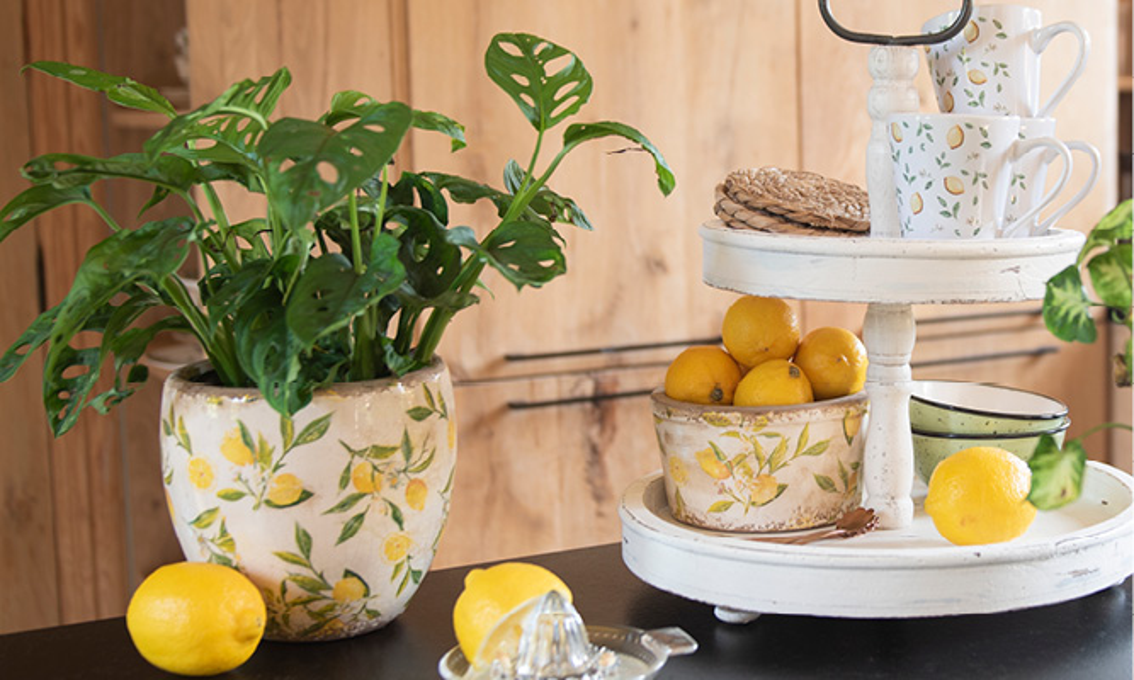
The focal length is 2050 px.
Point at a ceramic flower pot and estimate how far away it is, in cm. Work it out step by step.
Pixel: (315, 493)
Edge pixels: (162, 463), (444, 517)
Size in pixels = √((444 - 162)² + (517 - 463)²) = 287 px
Actual size ≈ 19.9 cm
Depth = focal length × actual size / size in pixels = 2050 × 19.9 / 287 = 142.1 cm
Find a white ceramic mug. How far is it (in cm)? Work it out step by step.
Pixel: (963, 174)
Edge pixels: (895, 174), (1068, 172)
Size in pixels = √((1068 - 895)² + (174 - 172)²) = 173 px
Actual size ≈ 12.7 cm
Depth = focal length × actual size / size in pixels = 2050 × 12.7 / 173 = 150.5 cm
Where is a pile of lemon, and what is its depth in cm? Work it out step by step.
Pixel: (769, 361)
Edge pixels: (669, 368), (866, 354)
Size in pixels = √((866 - 669)² + (368 - 354)²) = 197 px
Actual size ≈ 15.0 cm
Depth = focal length × actual size / size in pixels = 2050 × 15.0 / 197 = 156.1 cm
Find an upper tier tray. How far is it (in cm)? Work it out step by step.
Pixel: (884, 267)
Edge pixels: (704, 264), (1068, 264)
Size in pixels = 1068 - 704 = 364 px
Actual size ≈ 25.9 cm
Depth = focal length × actual size / size in pixels = 2050 × 25.9 / 364 = 145.9 cm
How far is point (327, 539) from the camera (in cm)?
142.0
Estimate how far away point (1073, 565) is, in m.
1.45
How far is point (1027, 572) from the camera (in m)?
1.44
